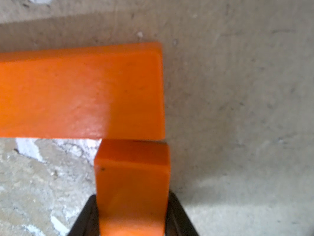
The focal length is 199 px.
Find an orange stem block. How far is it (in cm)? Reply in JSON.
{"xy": [132, 175], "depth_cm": 7.5}
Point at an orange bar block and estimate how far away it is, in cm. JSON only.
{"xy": [46, 89], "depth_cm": 6.5}
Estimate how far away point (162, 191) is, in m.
0.08
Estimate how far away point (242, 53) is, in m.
0.07
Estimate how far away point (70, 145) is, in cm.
9.2
